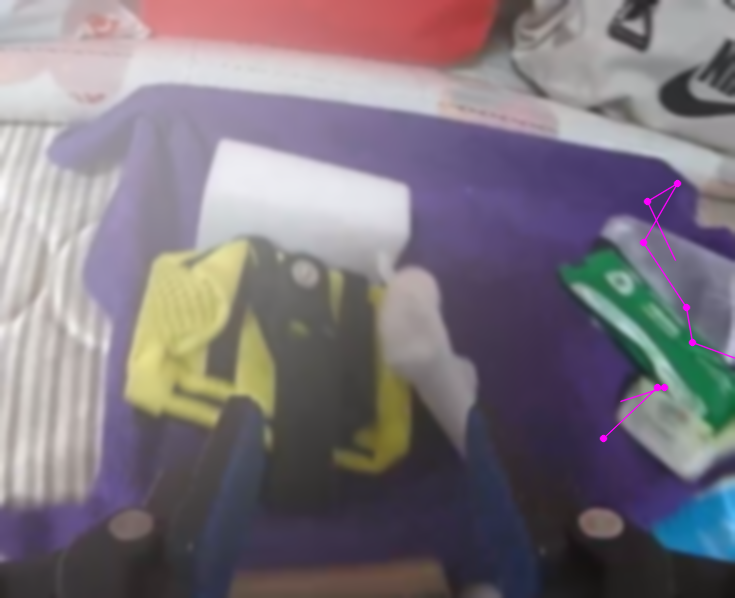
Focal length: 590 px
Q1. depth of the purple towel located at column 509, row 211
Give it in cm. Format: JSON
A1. {"estimate_cm": 32.7}

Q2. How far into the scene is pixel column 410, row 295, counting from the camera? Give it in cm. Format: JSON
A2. {"estimate_cm": 19.0}

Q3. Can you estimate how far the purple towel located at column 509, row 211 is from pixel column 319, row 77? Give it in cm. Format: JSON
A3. {"estimate_cm": 13.1}

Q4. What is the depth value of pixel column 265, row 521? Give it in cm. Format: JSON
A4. {"estimate_cm": 18.3}

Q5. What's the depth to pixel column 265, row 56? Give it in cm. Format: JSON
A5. {"estimate_cm": 28.2}

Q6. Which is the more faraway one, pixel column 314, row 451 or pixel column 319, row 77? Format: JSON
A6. {"estimate": "pixel column 319, row 77"}

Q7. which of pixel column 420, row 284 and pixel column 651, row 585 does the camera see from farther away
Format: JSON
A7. {"estimate": "pixel column 420, row 284"}

